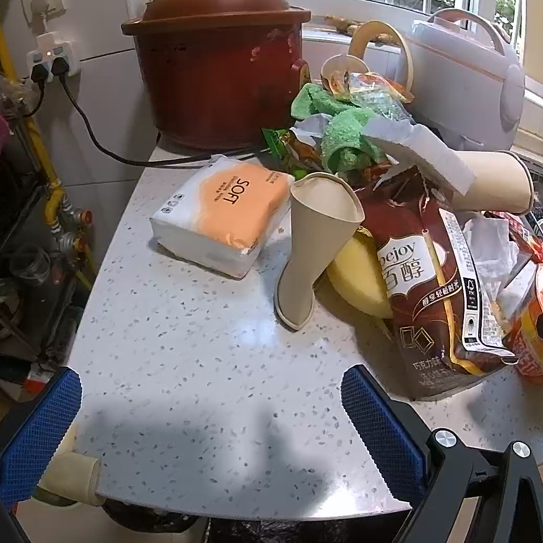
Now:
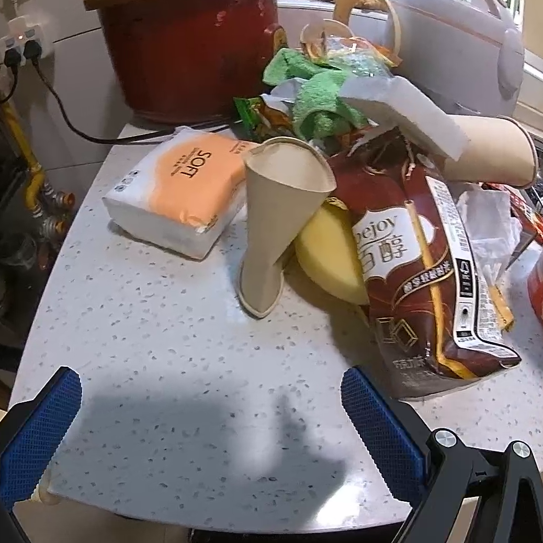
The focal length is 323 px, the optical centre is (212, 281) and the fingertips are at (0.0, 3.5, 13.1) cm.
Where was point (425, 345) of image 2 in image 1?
[441, 347]
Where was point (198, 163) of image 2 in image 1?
[238, 191]
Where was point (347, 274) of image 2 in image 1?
[372, 291]
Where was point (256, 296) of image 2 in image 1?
[294, 311]
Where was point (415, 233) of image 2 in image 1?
[430, 257]
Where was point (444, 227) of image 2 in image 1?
[454, 251]
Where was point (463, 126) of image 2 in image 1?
[470, 165]
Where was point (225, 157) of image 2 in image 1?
[262, 186]
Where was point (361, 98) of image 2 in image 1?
[385, 140]
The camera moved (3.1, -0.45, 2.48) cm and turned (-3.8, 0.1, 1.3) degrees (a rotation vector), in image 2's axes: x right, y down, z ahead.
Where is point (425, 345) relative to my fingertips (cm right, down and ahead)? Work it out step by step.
Same point in image 1: (441, 347)
Lens distortion: too large to triangulate
Estimated depth ≈ 12.2 cm
Right of the camera ≈ 9.8 cm
Down from the camera ≈ 2.9 cm
From the fingertips = (right, down, depth) - fingertips = (9.8, 2.9, 12.2) - (0.0, 3.5, 13.1) = (9.8, -0.6, -0.9) cm
If I closed now, would that point be between the fingertips? no
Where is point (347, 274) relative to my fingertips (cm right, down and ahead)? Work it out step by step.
Same point in image 1: (372, 291)
Lens distortion: too large to triangulate
Estimated depth ≈ 17.3 cm
Right of the camera ≈ 7.7 cm
Down from the camera ≈ -0.4 cm
From the fingertips = (right, down, depth) - fingertips = (7.7, -0.4, 17.3) - (0.0, 3.5, 13.1) = (7.7, -3.9, 4.2) cm
If I closed now, would that point be between the fingertips? no
